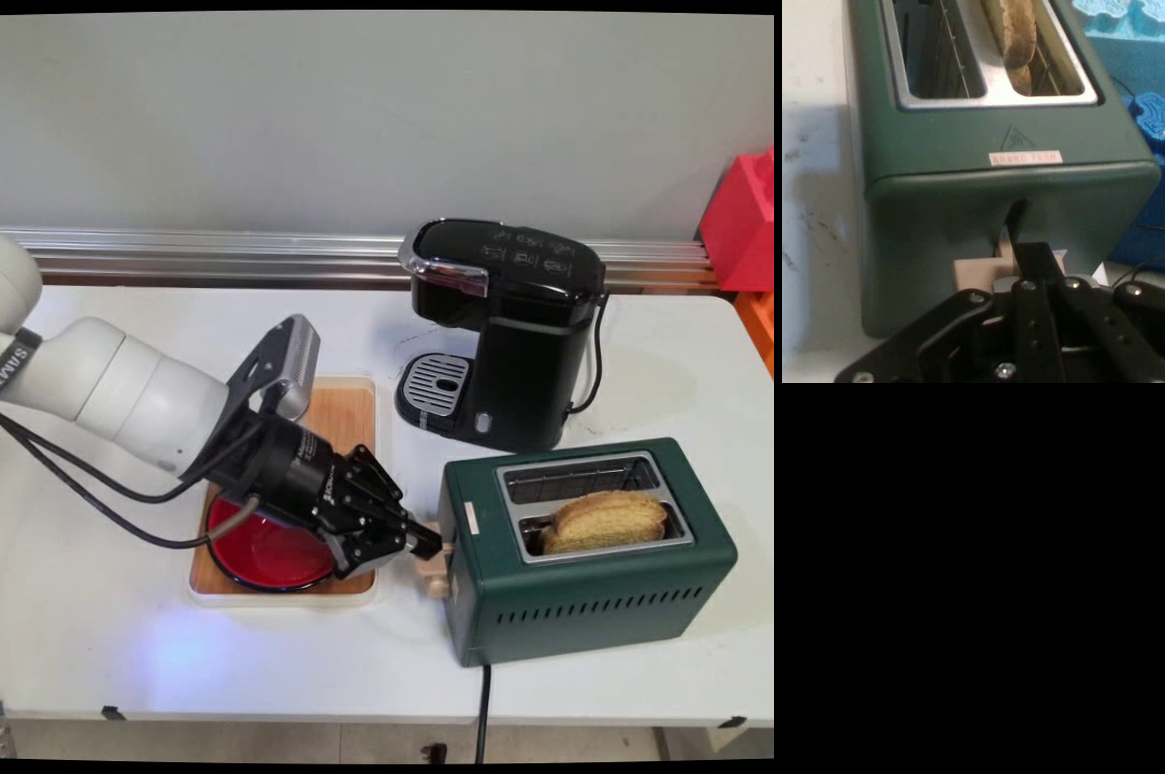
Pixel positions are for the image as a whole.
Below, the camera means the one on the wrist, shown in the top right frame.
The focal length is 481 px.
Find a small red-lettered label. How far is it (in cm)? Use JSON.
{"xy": [1025, 158], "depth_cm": 18.0}
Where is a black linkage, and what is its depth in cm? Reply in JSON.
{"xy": [1035, 319], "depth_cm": 11.7}
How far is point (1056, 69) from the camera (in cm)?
23.4
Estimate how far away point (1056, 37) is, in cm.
23.5
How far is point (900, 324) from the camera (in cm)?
26.0
